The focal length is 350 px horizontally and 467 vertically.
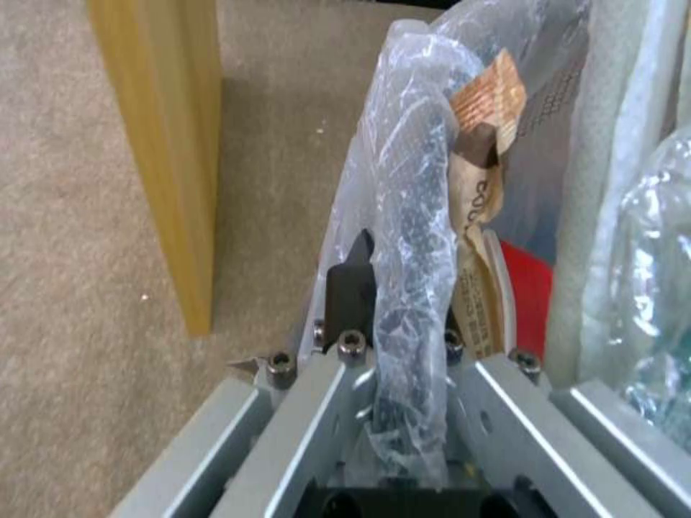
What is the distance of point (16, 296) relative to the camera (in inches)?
15.52

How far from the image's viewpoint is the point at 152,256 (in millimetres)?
446

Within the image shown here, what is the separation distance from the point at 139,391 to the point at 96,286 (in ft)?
0.39

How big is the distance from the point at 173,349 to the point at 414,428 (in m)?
0.38

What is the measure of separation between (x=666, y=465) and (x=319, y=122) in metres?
0.59

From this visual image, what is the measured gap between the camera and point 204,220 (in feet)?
1.29

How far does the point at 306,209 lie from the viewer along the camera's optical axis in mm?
525

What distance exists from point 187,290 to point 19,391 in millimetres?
189

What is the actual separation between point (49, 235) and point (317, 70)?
0.47 meters

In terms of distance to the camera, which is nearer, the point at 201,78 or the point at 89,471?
the point at 89,471

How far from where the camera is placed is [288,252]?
0.48 metres

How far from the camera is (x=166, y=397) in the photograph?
0.38 m

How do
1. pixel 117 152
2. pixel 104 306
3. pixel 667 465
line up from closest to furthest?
1. pixel 667 465
2. pixel 104 306
3. pixel 117 152

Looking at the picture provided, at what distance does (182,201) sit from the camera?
0.29 m

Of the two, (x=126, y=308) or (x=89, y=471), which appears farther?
(x=126, y=308)

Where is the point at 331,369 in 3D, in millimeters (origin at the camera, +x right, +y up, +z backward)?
(-3, -21, -90)

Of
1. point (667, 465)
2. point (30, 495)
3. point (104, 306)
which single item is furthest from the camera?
point (104, 306)

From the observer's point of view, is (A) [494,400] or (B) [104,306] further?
(B) [104,306]

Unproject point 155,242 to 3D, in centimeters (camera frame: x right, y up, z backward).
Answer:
(-24.5, 1.7, -45.5)

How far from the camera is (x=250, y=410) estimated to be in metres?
0.08

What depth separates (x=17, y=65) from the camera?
547 mm

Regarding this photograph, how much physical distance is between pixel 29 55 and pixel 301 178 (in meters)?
0.46

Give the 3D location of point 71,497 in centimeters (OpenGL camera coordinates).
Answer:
(-25.3, -16.5, -32.3)
